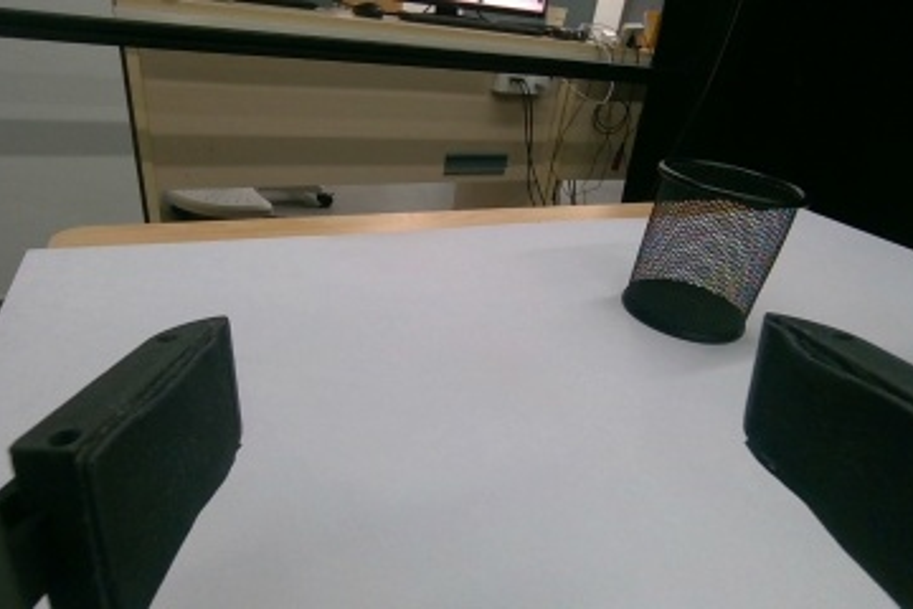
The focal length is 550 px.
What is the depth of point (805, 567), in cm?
20.7
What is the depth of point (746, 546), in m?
0.213
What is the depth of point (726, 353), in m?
0.346
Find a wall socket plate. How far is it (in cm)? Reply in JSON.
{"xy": [503, 90], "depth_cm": 156.1}
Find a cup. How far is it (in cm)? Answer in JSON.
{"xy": [724, 211], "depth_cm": 31.8}
